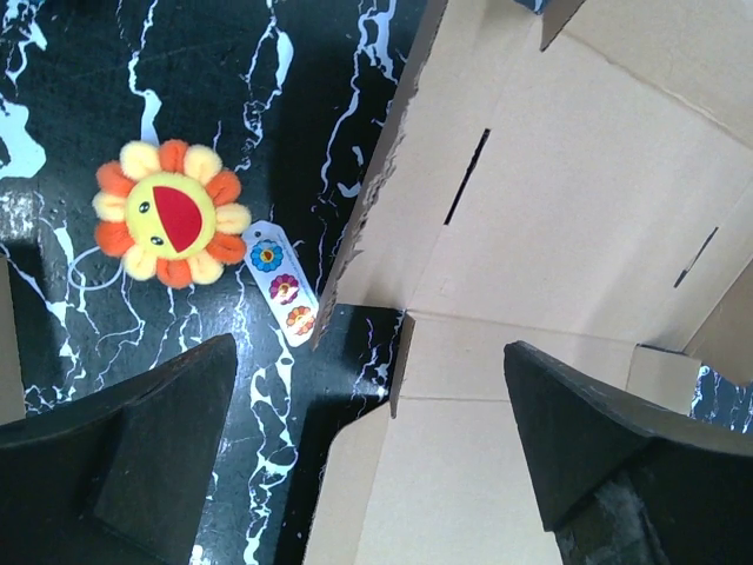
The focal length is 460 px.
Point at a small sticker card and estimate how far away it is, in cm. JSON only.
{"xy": [273, 264], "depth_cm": 25.5}
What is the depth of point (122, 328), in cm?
22.6
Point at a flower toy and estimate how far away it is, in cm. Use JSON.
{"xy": [173, 223], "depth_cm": 20.9}
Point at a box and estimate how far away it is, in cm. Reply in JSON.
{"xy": [555, 199], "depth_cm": 30.6}
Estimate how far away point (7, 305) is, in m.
0.200
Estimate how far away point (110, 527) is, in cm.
7.4
